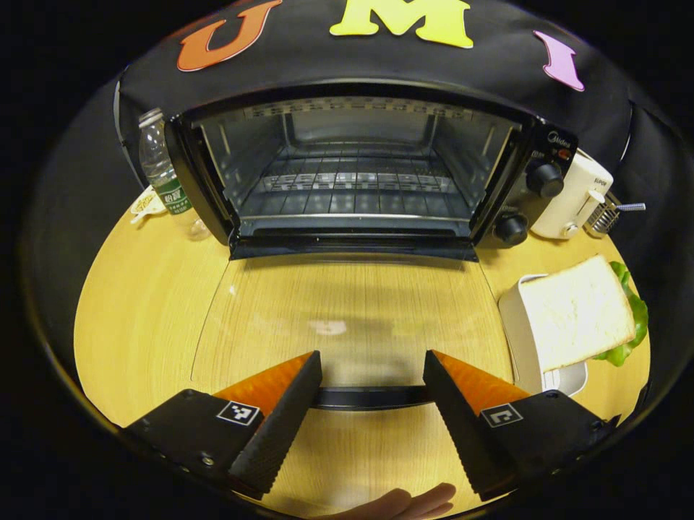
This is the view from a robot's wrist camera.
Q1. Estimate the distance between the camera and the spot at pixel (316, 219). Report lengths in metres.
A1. approximately 0.23 m

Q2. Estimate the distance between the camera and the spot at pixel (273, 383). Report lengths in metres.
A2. approximately 0.10 m

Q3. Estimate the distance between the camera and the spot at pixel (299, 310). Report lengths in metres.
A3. approximately 0.21 m

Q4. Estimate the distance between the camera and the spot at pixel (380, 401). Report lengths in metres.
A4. approximately 0.12 m

